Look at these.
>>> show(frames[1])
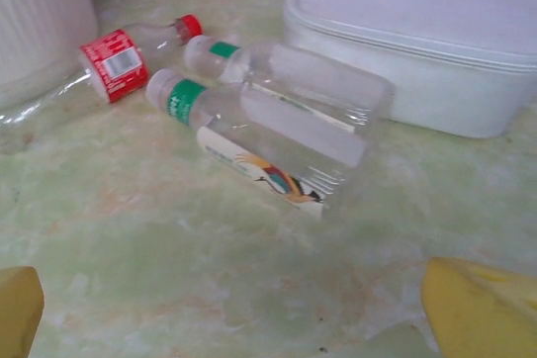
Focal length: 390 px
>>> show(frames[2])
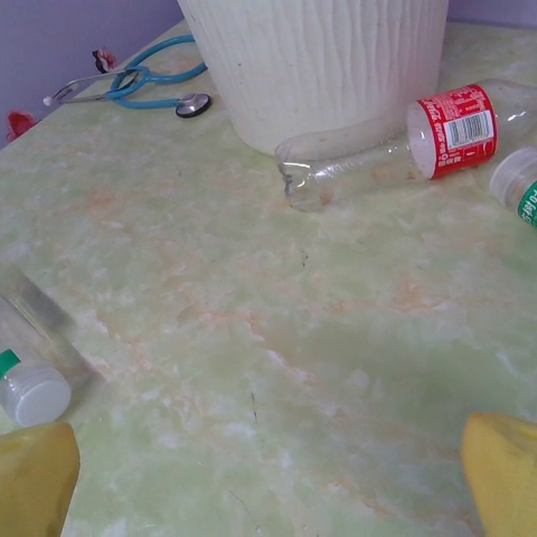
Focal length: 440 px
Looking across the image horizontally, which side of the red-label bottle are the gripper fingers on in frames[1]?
Right.

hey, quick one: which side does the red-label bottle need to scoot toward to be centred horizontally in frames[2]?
Left.

